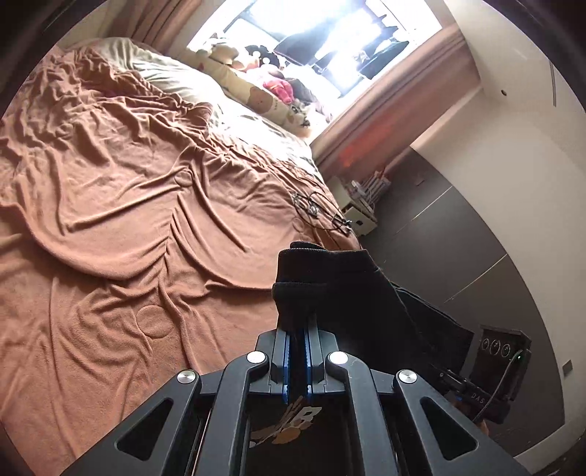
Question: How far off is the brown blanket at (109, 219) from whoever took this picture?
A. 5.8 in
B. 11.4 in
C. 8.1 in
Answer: B.

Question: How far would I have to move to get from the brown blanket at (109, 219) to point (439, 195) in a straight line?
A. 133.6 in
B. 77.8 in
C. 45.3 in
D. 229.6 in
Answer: B.

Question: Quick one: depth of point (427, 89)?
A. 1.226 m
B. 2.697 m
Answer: A.

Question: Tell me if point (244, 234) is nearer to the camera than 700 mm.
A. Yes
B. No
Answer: A.

